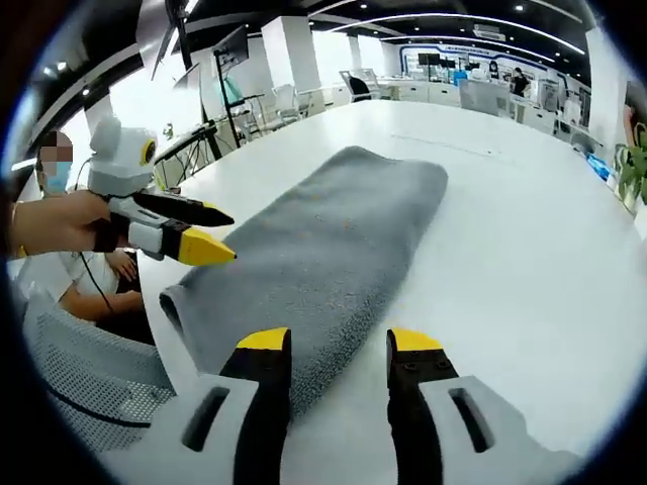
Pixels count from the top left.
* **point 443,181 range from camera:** 25.5 cm
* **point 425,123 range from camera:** 52.3 cm
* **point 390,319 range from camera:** 14.8 cm
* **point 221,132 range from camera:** 177.4 cm
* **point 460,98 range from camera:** 167.5 cm
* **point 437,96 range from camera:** 201.8 cm
